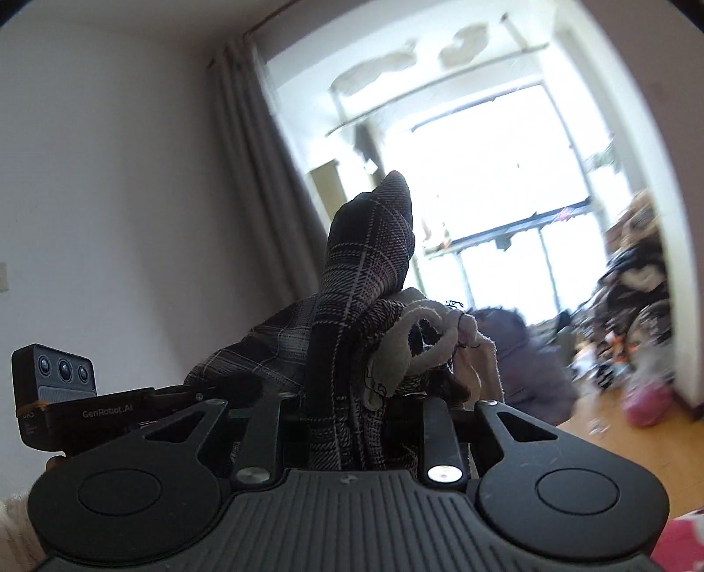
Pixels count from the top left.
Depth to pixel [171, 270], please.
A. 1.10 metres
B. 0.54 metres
A.
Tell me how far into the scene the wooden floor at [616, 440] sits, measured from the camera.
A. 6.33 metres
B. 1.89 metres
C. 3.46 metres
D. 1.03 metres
D.
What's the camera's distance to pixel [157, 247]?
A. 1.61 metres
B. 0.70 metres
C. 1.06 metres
C.
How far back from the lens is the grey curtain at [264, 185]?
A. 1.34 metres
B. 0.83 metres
A.
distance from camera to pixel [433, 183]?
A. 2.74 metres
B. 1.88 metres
A.
